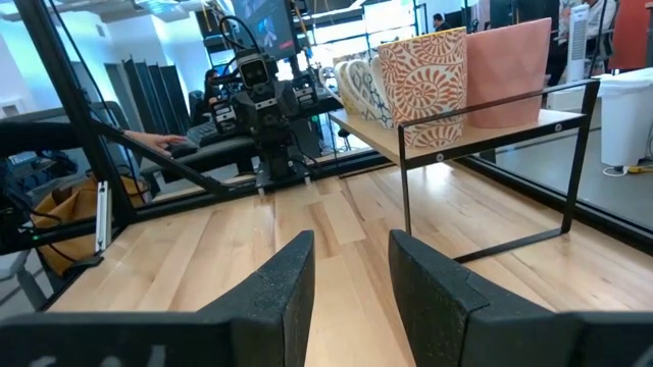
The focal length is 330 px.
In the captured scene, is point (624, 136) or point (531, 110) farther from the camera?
point (624, 136)

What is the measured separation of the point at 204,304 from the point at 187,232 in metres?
0.253

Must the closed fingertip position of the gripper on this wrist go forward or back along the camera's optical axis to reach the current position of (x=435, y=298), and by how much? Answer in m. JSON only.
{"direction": "back", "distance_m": 0.038}

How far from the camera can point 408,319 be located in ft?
0.288

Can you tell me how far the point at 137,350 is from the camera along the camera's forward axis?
35mm

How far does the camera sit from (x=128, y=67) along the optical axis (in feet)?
12.977

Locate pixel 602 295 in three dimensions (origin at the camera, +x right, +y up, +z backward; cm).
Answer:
(26.0, -10.2, -30.4)

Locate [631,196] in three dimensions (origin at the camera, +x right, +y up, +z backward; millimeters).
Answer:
(1704, -57, -1804)

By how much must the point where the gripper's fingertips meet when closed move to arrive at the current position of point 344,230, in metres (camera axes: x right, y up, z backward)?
(0.022, -0.052, -0.408)

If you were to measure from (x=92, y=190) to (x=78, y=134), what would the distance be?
66.6 centimetres

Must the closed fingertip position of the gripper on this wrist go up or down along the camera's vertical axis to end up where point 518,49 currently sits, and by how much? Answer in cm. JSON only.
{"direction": "up", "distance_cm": 15.1}

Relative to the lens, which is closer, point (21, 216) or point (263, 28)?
point (21, 216)

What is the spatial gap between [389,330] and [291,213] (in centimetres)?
34.1

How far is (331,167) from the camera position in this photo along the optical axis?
77.8cm

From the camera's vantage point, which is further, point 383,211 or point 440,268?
point 383,211

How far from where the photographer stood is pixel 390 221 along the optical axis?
51.6 cm

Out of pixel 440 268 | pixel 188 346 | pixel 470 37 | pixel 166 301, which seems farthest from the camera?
pixel 166 301

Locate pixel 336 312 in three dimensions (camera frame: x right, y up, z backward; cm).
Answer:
(1.4, -13.6, -35.2)

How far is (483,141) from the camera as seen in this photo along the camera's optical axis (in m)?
0.325

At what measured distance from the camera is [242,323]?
0.131 feet

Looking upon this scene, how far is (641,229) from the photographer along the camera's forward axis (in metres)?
0.360

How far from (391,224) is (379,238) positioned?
0.040 meters

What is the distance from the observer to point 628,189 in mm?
1882

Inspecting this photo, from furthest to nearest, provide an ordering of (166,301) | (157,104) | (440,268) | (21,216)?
(157,104)
(21,216)
(166,301)
(440,268)

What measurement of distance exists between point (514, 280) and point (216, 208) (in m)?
0.579

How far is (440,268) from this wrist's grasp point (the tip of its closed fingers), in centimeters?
3.7
